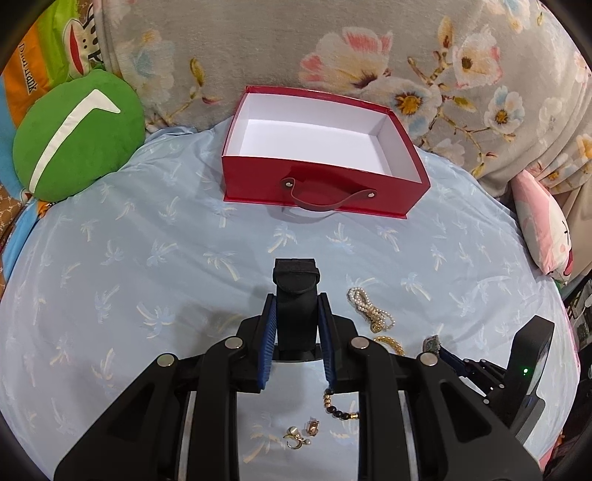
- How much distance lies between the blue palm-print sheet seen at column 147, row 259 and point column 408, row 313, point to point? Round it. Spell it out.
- Thirty-five centimetres.
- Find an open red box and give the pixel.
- column 322, row 184
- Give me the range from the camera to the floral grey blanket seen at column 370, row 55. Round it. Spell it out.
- Thirty-three centimetres.
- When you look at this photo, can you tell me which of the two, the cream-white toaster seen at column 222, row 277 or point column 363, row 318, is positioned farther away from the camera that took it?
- Not visible.
